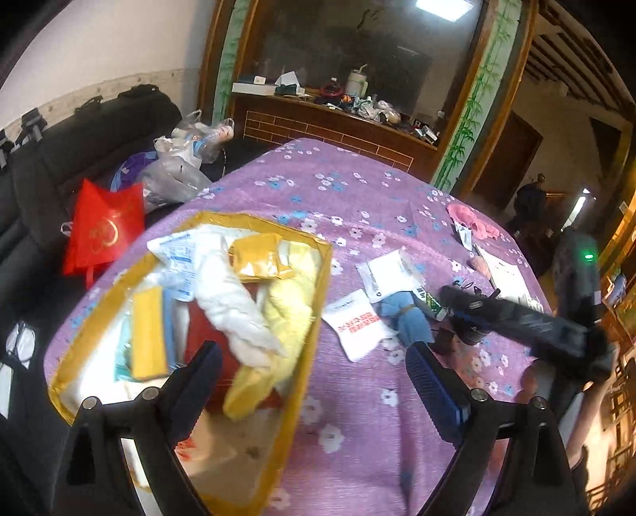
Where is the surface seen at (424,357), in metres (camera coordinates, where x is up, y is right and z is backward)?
(-0.037, 0.049, -0.096)

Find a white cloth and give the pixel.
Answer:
(235,306)

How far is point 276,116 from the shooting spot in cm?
114.6

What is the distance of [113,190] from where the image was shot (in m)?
0.73

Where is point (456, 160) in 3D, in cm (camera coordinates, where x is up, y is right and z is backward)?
(69.5, 86.5, -118.7)

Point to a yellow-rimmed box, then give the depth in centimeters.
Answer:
(323,278), 26.1 centimeters

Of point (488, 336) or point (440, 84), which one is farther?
point (440, 84)

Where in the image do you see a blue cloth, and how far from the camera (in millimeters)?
(406, 318), 272 millimeters

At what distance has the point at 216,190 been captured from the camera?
0.39 m

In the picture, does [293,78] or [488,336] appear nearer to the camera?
[488,336]

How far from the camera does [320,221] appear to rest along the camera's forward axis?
362 millimetres

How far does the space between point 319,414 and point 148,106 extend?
4.712ft

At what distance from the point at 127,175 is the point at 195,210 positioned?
84.9cm

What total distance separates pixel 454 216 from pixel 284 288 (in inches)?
23.98

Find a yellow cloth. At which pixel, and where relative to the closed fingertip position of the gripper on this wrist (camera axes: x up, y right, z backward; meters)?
[278, 326], offset (-0.009, -0.029, -0.071)

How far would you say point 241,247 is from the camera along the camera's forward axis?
0.845 feet

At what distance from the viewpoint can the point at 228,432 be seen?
0.491 ft

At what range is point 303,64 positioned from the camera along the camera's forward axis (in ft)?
3.45

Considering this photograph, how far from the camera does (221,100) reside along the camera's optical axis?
1.24 m

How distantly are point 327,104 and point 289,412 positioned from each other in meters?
1.37

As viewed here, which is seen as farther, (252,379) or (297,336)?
(297,336)

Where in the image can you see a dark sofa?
[80,139]

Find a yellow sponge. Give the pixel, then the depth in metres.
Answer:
(147, 334), 0.159 metres
